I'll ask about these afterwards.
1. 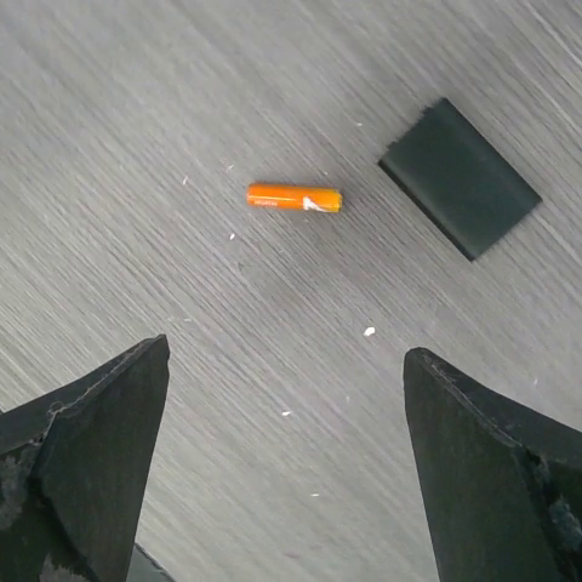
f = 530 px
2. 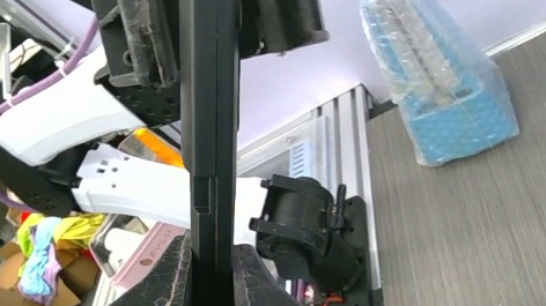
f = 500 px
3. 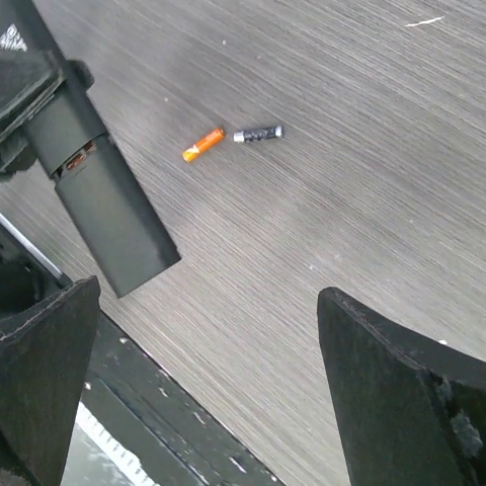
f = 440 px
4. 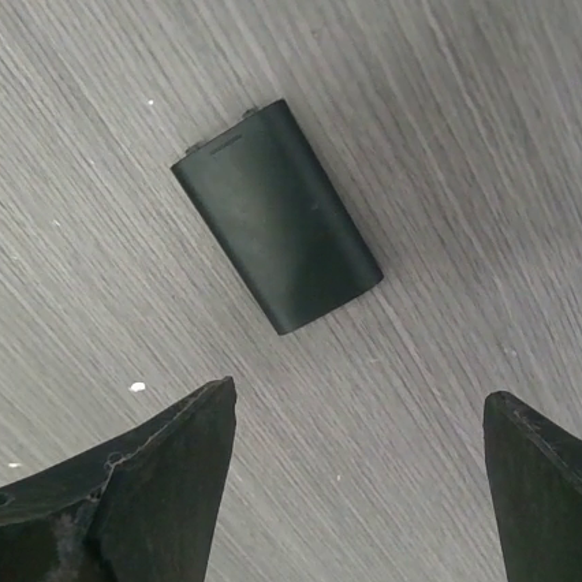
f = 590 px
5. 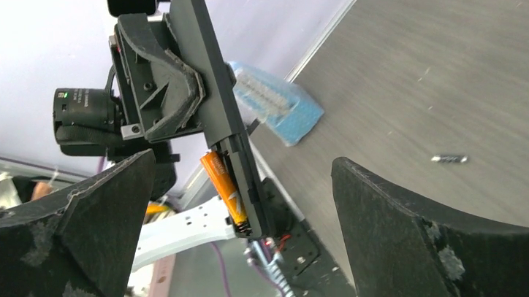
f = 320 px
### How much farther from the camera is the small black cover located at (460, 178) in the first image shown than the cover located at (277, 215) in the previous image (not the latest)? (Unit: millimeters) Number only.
48

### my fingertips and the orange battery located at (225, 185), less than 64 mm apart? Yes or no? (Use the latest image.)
Yes.

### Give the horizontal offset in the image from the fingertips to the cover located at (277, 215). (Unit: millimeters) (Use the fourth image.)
left by 24

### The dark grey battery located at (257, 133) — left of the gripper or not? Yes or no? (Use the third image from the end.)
No.

